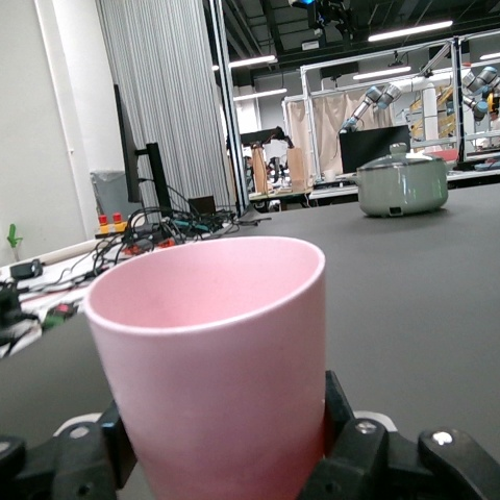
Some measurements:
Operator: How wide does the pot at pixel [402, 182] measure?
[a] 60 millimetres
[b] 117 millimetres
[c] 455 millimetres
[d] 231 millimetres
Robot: [d] 231 millimetres
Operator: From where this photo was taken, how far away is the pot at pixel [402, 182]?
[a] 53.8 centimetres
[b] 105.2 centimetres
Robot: [b] 105.2 centimetres
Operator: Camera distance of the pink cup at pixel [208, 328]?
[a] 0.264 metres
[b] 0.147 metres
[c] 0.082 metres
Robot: [c] 0.082 metres
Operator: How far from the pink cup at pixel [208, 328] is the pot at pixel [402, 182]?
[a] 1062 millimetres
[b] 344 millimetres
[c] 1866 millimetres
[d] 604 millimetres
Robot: [a] 1062 millimetres
